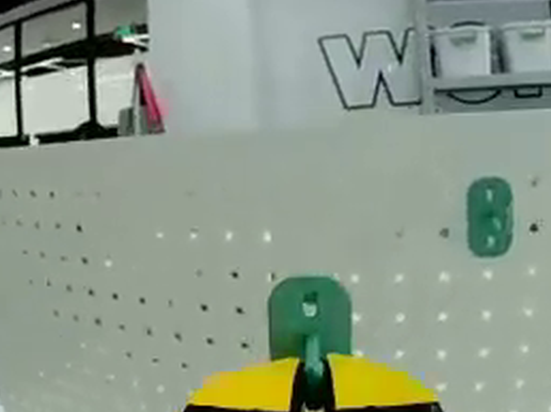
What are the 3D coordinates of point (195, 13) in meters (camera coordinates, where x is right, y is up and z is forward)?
(-0.498, 1.136, 2.502)

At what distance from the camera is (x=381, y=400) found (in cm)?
8.6

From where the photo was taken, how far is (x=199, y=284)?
0.970ft

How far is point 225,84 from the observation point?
2531mm

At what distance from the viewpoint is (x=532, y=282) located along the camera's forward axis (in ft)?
0.744

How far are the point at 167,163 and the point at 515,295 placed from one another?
0.749ft

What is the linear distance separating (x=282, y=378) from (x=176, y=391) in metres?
0.264

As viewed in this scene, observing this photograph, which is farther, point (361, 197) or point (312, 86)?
point (312, 86)

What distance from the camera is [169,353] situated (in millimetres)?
319

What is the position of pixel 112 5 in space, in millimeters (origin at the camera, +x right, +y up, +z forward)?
(-1449, 1682, 3442)

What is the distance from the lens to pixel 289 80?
264.0 centimetres

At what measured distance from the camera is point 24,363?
0.395 meters

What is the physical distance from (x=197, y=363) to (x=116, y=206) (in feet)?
0.415

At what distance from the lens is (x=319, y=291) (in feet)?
0.423

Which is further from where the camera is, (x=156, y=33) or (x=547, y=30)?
(x=156, y=33)

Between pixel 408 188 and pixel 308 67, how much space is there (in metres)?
2.494

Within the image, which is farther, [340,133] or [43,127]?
[43,127]

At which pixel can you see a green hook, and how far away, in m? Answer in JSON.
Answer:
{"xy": [310, 314], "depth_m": 0.128}
